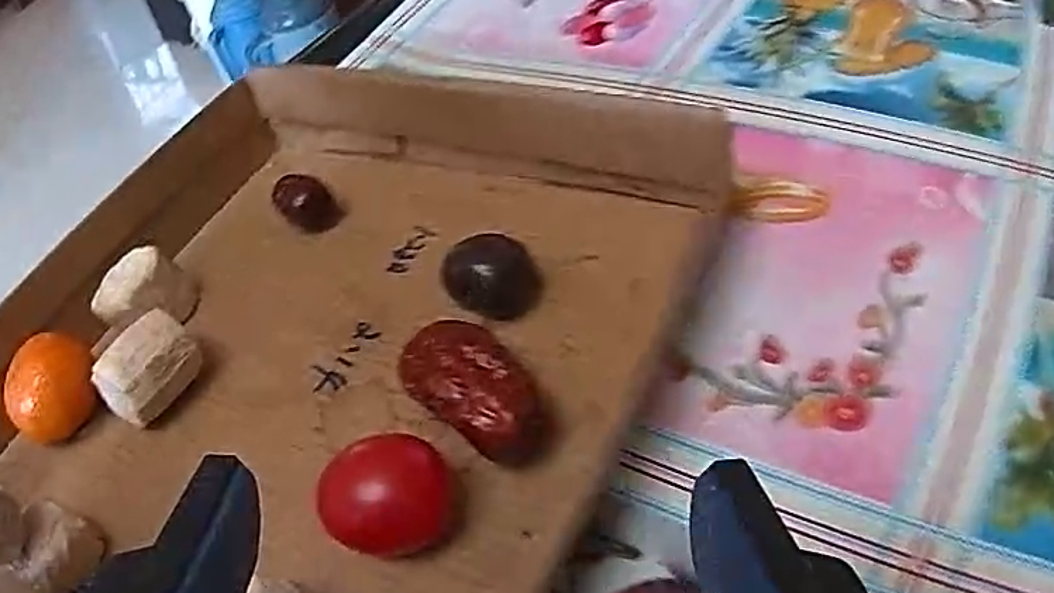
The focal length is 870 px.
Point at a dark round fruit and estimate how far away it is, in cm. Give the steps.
Location: (495, 281)
Opposite edges: (446, 259), (539, 290)
Size in the image = √((539 - 446)² + (290 - 259)²) = 98 px
True size ≈ 2.9 cm
Depth = focal length × true size / size in the image = 870 × 2.9 / 98 = 25.7 cm
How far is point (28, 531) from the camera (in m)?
0.21
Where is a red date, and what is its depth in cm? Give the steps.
Location: (455, 369)
Opposite edges: (414, 335), (544, 441)
Size in the image = √((544 - 414)² + (441 - 335)²) = 168 px
True size ≈ 4.4 cm
Depth = focal length × true size / size in the image = 870 × 4.4 / 168 = 22.8 cm
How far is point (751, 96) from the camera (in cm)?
31.4
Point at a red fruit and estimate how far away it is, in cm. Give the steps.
Location: (385, 490)
Opposite edges: (316, 494), (451, 494)
Size in the image = 451 - 316 = 135 px
True size ≈ 3.3 cm
Depth = focal length × true size / size in the image = 870 × 3.3 / 135 = 21.3 cm
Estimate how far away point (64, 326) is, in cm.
29.0
